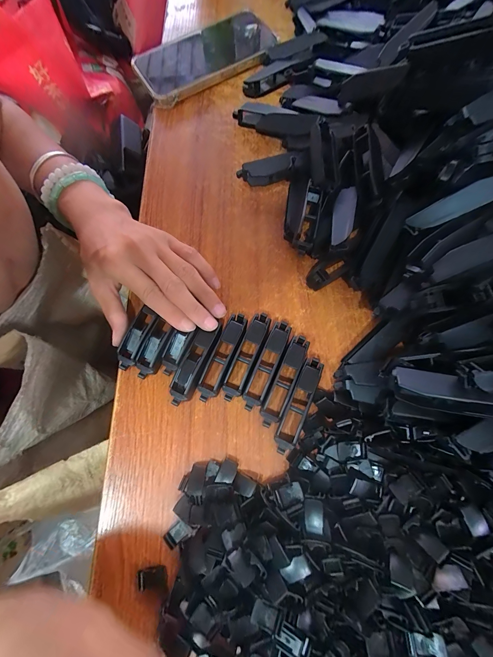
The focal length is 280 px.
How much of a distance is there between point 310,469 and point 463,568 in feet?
0.332

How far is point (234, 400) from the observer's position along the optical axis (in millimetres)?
228

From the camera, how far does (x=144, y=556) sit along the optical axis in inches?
7.86

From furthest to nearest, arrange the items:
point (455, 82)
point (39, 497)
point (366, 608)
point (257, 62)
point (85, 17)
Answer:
point (85, 17)
point (257, 62)
point (39, 497)
point (455, 82)
point (366, 608)

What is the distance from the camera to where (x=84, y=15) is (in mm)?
596

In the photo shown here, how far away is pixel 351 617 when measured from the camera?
169 mm

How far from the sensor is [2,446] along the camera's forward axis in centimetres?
25.3

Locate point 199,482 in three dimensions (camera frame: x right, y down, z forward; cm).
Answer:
(-3.6, 11.7, 21.0)

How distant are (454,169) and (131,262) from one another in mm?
247

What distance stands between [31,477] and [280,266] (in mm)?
307

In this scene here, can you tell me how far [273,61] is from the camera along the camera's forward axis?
31.2 cm

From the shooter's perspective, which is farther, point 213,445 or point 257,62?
point 257,62

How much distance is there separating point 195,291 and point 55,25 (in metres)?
0.653

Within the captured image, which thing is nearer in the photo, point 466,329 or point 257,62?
point 466,329

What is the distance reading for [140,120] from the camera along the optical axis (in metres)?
0.711

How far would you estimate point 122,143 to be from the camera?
630 mm

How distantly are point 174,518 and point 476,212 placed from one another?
0.316 metres

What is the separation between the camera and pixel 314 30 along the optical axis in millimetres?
312

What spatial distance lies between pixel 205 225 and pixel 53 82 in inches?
20.84

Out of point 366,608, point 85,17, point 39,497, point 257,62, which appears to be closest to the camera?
point 366,608

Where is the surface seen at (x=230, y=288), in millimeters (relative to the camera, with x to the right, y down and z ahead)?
(-15, -37, 257)

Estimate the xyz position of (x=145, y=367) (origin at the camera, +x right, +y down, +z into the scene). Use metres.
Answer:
(-0.084, 0.032, 0.230)

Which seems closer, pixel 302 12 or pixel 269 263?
pixel 269 263
